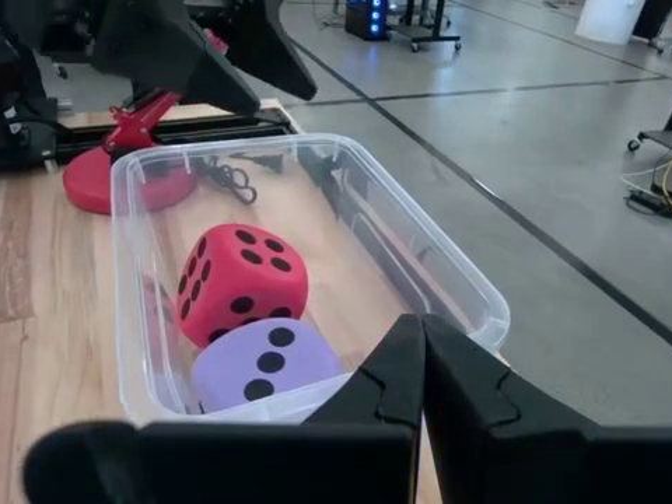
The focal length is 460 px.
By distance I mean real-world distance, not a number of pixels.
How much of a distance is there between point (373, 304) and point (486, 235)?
1728 mm

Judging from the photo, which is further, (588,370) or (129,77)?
(588,370)

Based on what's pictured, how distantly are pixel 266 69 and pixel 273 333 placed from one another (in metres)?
0.178

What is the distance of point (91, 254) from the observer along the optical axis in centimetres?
49.0

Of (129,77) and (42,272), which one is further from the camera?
(42,272)

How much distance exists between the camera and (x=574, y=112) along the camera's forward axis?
11.178 ft

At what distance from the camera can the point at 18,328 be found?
0.408m

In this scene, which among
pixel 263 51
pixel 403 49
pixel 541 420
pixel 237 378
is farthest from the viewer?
pixel 403 49

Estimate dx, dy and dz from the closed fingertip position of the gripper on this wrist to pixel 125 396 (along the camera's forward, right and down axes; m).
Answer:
(0.080, -0.103, 0.038)

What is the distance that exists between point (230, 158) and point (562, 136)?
3193 mm

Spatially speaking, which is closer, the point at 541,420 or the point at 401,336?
the point at 541,420

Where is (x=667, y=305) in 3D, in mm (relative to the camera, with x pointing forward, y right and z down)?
(1723, 1341, 219)

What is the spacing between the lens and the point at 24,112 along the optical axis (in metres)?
0.624

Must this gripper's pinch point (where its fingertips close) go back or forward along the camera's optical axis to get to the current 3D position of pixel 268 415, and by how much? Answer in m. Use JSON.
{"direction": "forward", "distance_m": 0.079}

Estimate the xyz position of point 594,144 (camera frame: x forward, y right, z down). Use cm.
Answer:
(294.5, 175.5, -72.8)

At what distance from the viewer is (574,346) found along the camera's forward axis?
1538 mm

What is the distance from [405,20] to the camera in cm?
473.3

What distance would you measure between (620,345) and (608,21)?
4.806 m

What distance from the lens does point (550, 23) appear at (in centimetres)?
561.2

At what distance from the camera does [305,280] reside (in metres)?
0.364

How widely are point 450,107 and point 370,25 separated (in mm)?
1747

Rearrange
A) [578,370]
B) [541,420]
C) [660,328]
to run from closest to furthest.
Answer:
[541,420] < [578,370] < [660,328]

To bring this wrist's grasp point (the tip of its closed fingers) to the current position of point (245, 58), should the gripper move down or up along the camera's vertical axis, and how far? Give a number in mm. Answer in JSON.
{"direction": "up", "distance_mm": 151}

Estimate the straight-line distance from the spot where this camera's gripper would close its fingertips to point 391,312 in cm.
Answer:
33.7

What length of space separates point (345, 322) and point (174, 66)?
0.262 metres

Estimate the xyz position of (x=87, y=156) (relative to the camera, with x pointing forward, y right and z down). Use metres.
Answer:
(0.594, -0.306, -0.119)

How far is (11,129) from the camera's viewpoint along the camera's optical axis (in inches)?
23.57
